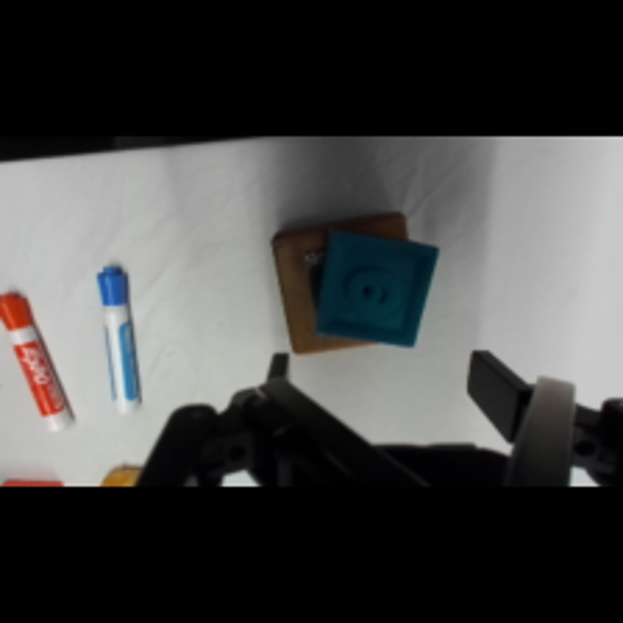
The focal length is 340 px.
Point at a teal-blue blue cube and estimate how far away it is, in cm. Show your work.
Location: (374, 287)
Endpoints: (325, 282), (427, 297)
Apparent size = √((427 - 325)² + (297 - 282)²) = 103 px
Real size ≈ 6.4 cm
Depth = focal length · real size / apparent size = 340 · 6.4 / 103 = 21.1 cm
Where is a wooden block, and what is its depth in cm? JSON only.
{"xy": [293, 248], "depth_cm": 21.9}
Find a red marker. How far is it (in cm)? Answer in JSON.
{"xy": [15, 312], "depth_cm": 26.7}
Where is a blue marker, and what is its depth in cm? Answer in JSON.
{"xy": [112, 285], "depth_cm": 25.6}
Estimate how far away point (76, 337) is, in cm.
28.3
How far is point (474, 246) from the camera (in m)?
0.254
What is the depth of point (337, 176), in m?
0.244
